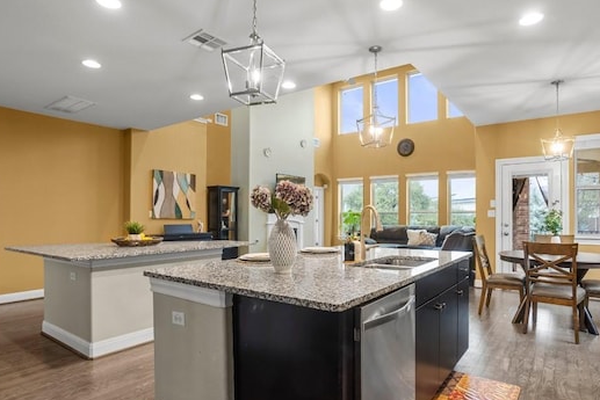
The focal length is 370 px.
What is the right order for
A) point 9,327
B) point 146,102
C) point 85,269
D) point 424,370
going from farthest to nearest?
point 146,102 → point 9,327 → point 85,269 → point 424,370

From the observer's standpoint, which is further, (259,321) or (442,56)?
(442,56)

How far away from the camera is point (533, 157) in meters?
5.34

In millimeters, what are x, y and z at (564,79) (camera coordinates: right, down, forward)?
(2855, -1297, 3867)

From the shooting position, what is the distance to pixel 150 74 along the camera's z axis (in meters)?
3.93

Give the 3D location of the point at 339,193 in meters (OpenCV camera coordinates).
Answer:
(1.16, -0.19, 10.56)

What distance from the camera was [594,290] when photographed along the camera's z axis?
11.3 feet

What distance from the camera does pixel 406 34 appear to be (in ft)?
9.77

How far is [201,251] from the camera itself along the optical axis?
387 centimetres

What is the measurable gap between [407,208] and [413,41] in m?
6.72

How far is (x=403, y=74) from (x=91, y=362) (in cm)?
927

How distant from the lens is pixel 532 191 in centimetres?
544

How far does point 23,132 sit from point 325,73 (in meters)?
4.39

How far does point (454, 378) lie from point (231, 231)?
595 centimetres

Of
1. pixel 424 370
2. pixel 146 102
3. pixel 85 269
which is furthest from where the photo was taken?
pixel 146 102

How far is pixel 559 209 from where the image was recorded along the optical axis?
16.9 feet

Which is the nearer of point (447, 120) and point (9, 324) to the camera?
point (9, 324)

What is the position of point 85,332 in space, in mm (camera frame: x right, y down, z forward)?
(-1827, 1137, 3202)

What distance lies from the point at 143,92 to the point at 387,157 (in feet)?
21.9

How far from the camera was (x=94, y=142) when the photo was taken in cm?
609

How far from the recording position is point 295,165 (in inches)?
345

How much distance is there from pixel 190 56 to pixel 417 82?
297 inches
